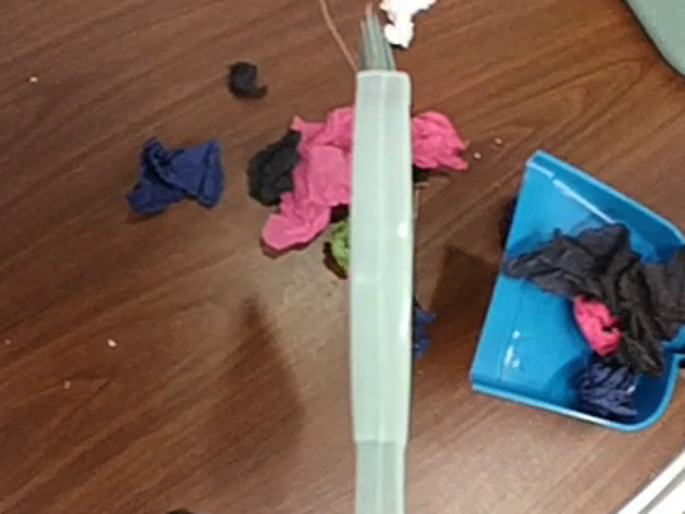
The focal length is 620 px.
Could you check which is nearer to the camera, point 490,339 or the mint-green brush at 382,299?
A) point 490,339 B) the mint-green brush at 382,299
B) the mint-green brush at 382,299
